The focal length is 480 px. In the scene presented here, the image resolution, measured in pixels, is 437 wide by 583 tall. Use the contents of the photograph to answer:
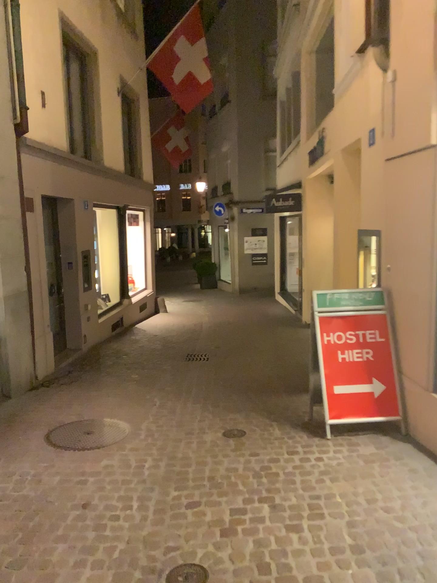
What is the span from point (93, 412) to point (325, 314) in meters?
2.39

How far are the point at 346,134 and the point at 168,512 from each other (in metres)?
3.73

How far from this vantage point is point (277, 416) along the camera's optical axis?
14.6ft

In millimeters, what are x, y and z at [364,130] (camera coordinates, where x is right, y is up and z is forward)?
(1336, 1414, 4395)

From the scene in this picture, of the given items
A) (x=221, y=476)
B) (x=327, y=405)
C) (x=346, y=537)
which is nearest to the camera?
(x=346, y=537)

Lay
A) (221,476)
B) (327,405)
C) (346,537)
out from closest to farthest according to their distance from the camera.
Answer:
1. (346,537)
2. (221,476)
3. (327,405)

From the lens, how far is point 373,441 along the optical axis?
3.75 meters

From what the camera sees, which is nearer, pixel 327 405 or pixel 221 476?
pixel 221 476

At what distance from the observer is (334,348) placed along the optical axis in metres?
4.00

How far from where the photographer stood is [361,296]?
4164mm

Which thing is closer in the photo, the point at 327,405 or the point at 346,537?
the point at 346,537

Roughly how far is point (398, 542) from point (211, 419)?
88.7 inches

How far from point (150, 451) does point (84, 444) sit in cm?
56

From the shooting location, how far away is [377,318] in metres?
4.00

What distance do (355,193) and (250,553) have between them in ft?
11.6

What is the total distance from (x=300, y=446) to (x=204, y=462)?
0.76 metres

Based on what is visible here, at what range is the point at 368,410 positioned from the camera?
12.9 ft

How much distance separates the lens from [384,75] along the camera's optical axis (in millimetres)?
3889

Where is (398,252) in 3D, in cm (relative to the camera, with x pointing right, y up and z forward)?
(144, 26, 384)

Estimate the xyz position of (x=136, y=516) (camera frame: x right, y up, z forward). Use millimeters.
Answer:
(-475, -1358, 2828)

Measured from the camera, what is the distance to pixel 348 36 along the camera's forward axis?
15.0ft

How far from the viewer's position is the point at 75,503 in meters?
2.99
